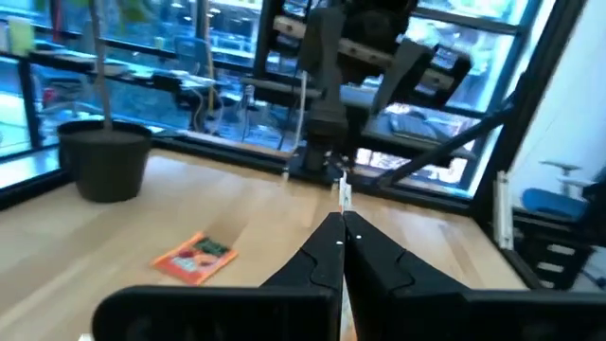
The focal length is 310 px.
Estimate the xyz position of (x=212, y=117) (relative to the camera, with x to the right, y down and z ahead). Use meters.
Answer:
(-0.655, -0.390, 2.154)

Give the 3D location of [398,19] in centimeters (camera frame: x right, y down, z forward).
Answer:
(8.4, -13.9, 27.6)

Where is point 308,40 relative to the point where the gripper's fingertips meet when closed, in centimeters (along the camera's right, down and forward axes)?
(-0.8, -13.6, 16.0)

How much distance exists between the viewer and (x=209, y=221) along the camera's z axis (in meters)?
0.450

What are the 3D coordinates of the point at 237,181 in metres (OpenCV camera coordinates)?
(-0.133, 0.016, 0.596)

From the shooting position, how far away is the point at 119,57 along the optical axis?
10.459 feet

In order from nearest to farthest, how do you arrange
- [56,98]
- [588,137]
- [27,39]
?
1. [27,39]
2. [588,137]
3. [56,98]

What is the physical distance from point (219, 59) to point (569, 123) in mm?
2926

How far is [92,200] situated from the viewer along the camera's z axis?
438mm

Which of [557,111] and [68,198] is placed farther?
[557,111]

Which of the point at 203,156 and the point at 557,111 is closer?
the point at 203,156

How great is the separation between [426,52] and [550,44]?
42.1 centimetres

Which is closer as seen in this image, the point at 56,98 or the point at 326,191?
the point at 326,191

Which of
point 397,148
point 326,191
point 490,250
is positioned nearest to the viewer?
point 490,250

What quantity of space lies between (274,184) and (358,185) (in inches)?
7.01

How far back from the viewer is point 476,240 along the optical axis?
0.550 metres

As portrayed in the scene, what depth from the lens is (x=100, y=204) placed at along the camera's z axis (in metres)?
0.439

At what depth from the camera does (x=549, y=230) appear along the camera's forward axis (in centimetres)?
61.4

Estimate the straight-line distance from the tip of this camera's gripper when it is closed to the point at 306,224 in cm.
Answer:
39.1

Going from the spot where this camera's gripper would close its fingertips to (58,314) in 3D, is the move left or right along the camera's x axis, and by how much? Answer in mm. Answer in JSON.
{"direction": "left", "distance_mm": 226}

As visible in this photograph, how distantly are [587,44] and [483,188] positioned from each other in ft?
7.488

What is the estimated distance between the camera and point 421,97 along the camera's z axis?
0.980 ft

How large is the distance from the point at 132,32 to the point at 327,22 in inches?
143.80

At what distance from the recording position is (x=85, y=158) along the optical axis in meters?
0.407

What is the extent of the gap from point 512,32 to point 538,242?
108.87 inches

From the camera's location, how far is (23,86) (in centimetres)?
234.2

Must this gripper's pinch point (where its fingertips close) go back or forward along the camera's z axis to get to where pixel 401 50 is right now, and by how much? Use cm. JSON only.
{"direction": "forward", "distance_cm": 14.7}
